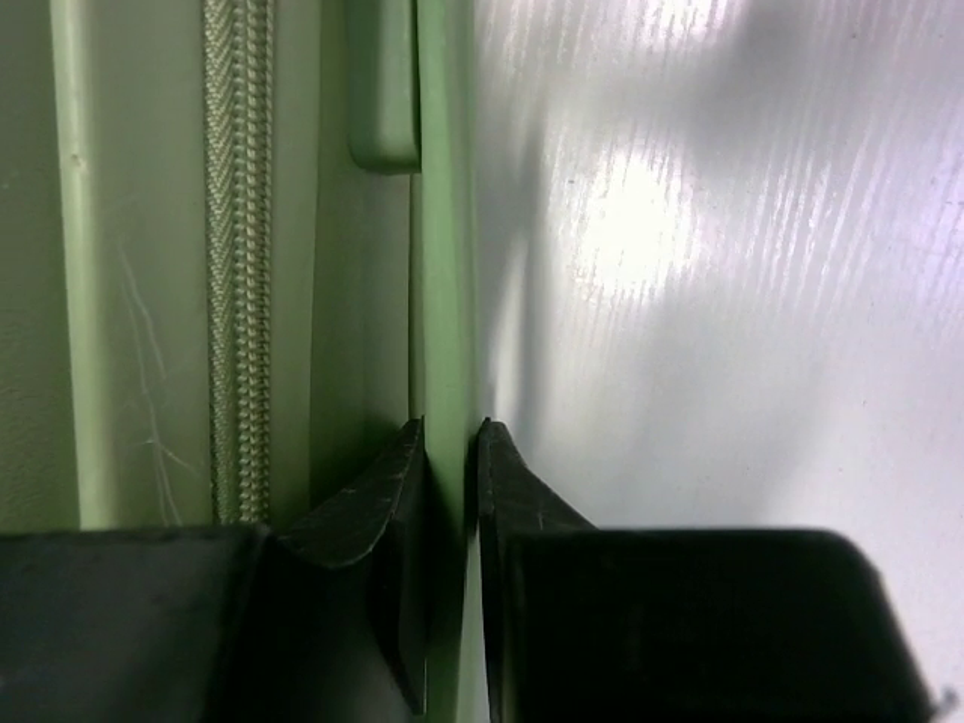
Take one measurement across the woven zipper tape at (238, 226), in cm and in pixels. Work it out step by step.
True span ≈ 1.2 cm
Edges: (208, 261), (270, 261)
Span in the image = 270 - 208 = 62 px
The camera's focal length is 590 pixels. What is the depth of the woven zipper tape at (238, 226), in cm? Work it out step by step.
Distance from the camera = focal length × true span / span in the image = 590 × 1.2 / 62 = 11.4 cm
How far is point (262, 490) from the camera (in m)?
0.124
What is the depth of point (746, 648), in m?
0.030
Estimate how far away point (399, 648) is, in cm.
7.3
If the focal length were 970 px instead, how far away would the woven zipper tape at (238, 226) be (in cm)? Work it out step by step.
Distance from the camera = focal length × true span / span in the image = 970 × 1.2 / 62 = 18.8 cm
